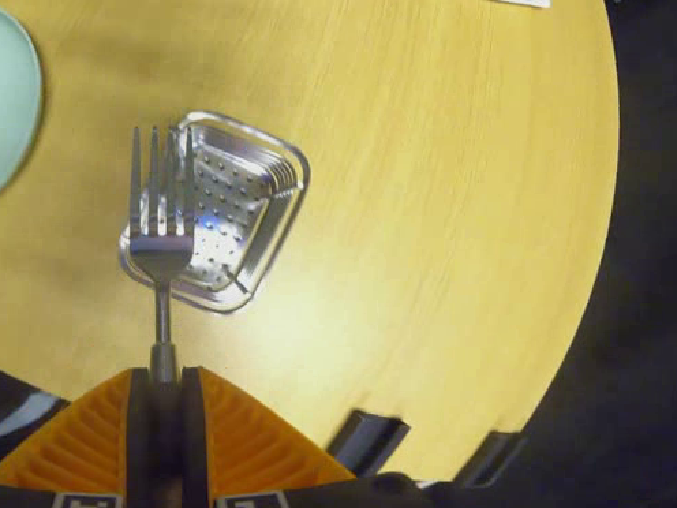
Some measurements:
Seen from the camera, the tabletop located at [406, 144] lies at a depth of 0.342 metres.
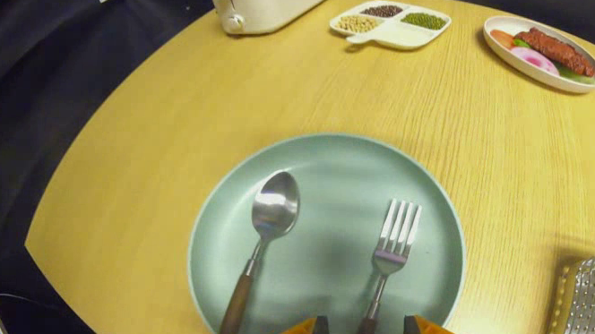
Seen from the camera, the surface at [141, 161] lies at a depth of 0.346 metres.
